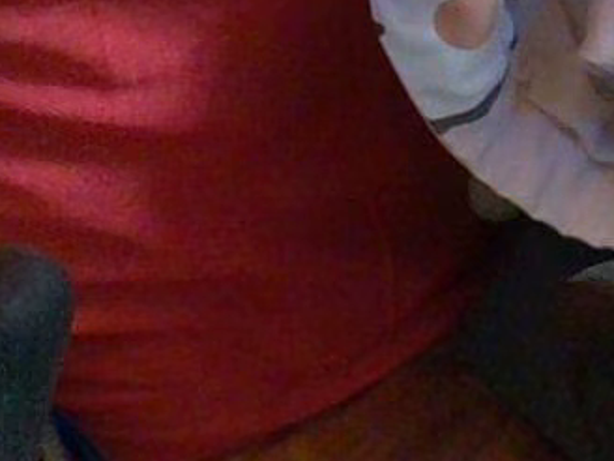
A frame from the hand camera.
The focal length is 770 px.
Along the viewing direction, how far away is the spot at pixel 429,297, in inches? 17.5 in.
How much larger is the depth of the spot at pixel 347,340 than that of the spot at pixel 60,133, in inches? 8.1 in.
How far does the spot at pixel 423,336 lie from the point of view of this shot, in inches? 18.7 in.
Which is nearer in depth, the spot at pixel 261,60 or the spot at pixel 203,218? The spot at pixel 261,60.
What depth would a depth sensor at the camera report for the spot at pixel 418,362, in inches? 19.9 in.
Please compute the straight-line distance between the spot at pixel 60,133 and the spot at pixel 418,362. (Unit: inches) 13.4 in.
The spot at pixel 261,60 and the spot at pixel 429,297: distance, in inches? 9.3 in.
